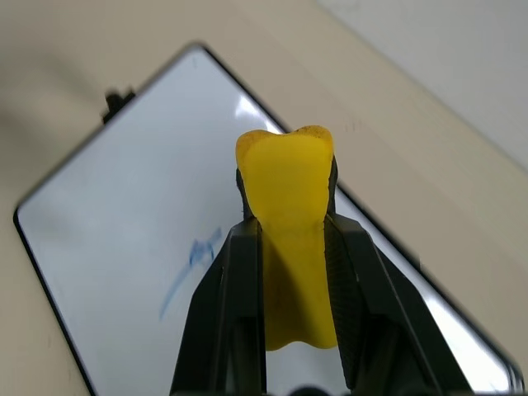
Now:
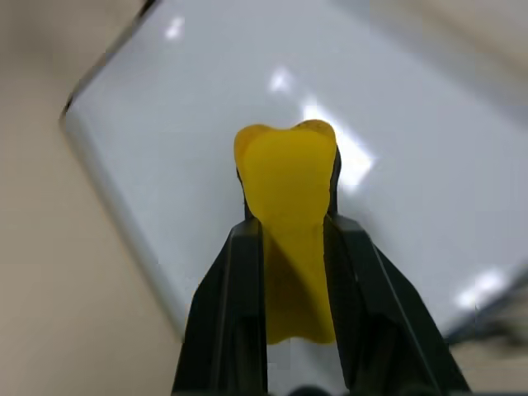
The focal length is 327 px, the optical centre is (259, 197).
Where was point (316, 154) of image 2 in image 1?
moved
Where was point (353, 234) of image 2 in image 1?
on the gripper
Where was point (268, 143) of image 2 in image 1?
moved
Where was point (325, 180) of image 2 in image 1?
moved
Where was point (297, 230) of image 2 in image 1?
moved
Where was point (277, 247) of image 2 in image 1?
moved
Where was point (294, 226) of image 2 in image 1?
moved
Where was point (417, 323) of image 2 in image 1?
on the gripper
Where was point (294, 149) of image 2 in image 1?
moved
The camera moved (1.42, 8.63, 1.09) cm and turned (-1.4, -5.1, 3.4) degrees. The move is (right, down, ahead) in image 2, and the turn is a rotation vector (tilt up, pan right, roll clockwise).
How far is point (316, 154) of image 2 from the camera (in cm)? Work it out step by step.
Same point in image 1: it moved, so can't triangulate
Estimated depth ≈ 9.9 cm
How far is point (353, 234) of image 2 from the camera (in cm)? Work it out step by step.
Same point in image 1: it moves with the camera, so can't triangulate
Estimated depth ≈ 7.9 cm
